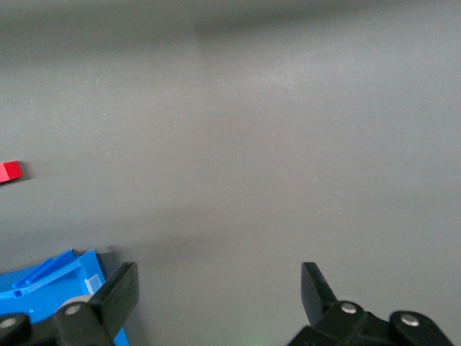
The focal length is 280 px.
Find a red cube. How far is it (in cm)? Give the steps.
Position in the image: (10, 169)
Edges: (8, 162), (11, 179)
Size in pixels = √((11 - 8)² + (179 - 162)²) = 17 px
Real size ≈ 3.6 cm
Distance from the camera = focal length × real size / size in pixels = 280 × 3.6 / 17 = 59.3 cm
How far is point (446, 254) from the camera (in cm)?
62.3
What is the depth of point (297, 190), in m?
0.594
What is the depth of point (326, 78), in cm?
55.1
